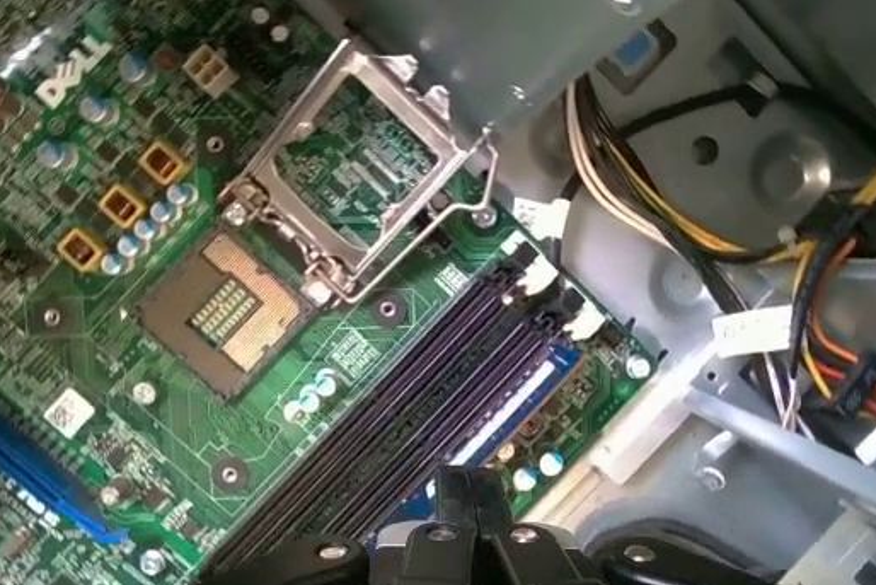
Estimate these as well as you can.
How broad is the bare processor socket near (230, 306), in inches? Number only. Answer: 1.6
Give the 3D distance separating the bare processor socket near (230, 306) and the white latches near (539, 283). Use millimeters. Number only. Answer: 97
